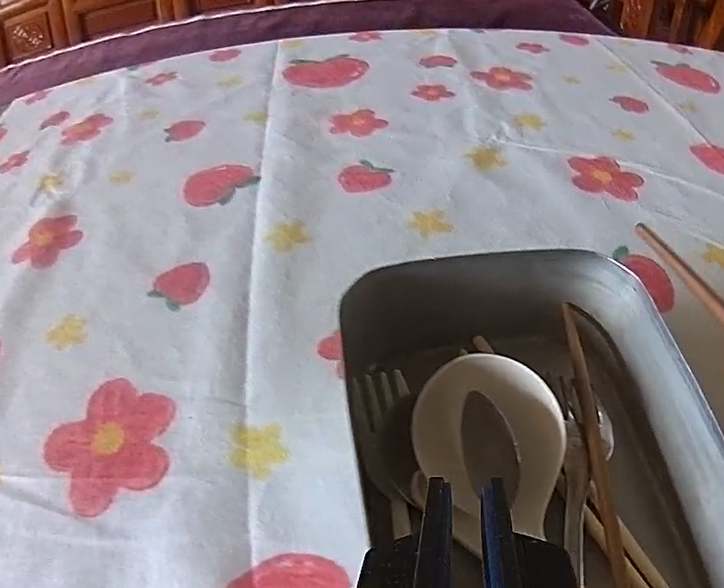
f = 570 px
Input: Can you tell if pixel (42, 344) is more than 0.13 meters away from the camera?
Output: yes
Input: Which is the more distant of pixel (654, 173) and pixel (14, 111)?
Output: pixel (14, 111)
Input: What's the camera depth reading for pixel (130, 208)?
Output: 0.364 meters
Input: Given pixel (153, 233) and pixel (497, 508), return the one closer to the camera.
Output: pixel (497, 508)
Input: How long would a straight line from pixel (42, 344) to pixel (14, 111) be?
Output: 0.418 meters
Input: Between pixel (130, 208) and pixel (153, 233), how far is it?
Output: 0.040 meters
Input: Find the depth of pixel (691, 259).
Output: 0.299 meters
